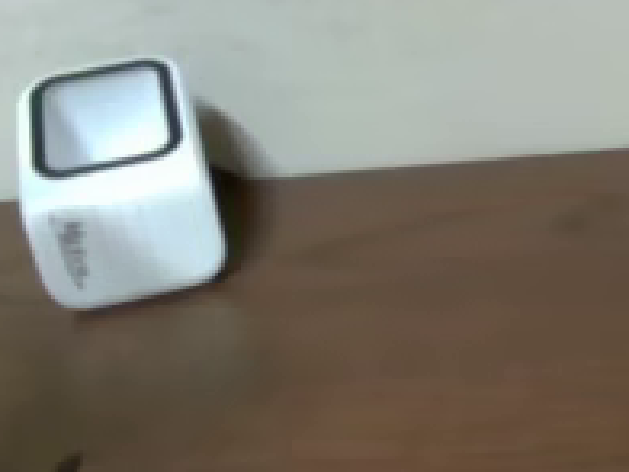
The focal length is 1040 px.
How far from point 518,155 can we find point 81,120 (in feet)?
0.782

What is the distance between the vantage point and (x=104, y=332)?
0.505 metres

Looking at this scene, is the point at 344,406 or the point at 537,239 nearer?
the point at 344,406

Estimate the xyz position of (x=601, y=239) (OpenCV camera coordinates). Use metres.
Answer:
(0.140, 0.001, 0.493)

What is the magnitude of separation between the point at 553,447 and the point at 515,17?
0.283 metres

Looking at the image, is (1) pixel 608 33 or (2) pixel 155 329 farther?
(1) pixel 608 33

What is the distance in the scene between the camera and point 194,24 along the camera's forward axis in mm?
607

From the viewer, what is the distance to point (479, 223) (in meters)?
0.535

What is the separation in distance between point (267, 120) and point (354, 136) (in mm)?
51

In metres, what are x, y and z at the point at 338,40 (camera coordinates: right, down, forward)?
(0.016, -0.108, 0.593)

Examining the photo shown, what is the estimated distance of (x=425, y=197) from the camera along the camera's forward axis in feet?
1.873

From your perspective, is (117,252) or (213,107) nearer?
(117,252)

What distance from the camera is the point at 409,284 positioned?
490 mm

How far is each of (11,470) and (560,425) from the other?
21.2 centimetres

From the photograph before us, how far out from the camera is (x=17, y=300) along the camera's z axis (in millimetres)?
553

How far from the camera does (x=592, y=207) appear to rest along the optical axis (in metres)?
0.526

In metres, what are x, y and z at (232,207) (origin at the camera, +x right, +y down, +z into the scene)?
(-0.043, -0.015, 0.609)

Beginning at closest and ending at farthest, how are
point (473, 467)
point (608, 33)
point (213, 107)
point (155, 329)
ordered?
point (473, 467) < point (155, 329) < point (608, 33) < point (213, 107)

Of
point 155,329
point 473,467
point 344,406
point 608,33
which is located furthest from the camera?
point 608,33

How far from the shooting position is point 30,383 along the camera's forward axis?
1.570 feet

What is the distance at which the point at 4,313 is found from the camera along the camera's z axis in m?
0.545

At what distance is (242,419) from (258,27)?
26.0cm

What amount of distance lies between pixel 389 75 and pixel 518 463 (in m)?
0.294
